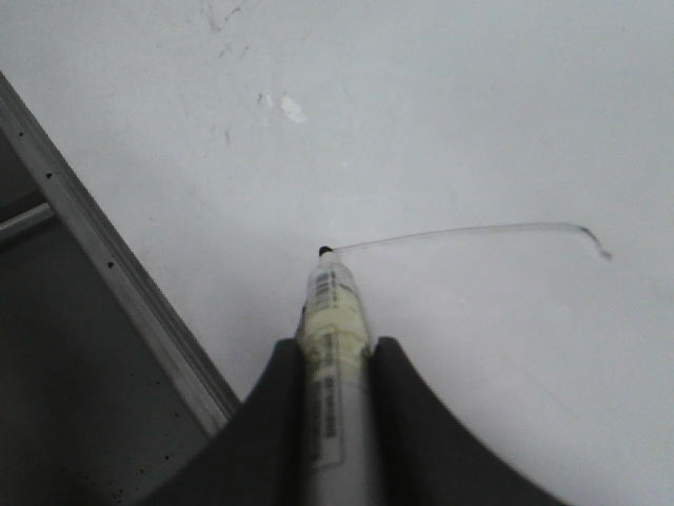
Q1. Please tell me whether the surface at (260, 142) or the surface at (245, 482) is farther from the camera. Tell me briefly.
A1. That's the surface at (260, 142).

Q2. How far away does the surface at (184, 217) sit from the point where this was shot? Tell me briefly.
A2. It's roughly 8.0 in from the lens.

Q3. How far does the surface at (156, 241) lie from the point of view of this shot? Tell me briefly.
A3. The camera is 8.2 in from the surface at (156, 241).

